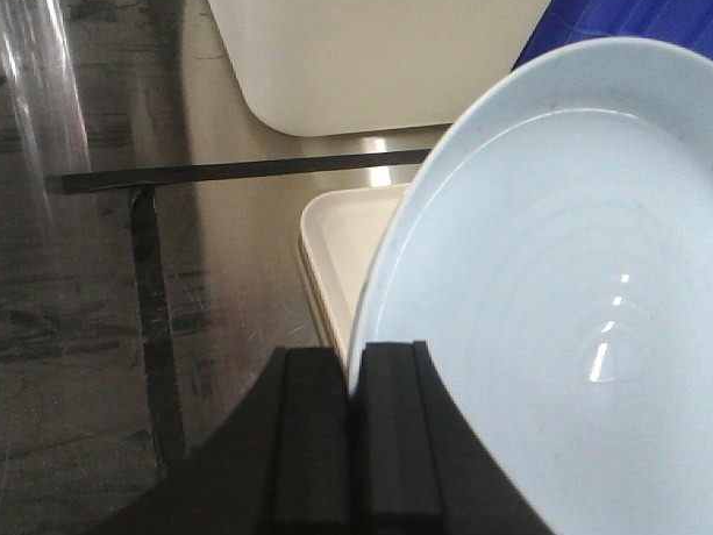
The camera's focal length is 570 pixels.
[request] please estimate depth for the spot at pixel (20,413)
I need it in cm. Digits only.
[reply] 29.5
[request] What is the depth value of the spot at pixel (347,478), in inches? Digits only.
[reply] 3.2
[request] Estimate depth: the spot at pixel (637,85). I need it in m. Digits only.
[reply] 0.165
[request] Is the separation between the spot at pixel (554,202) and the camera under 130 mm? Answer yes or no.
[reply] No
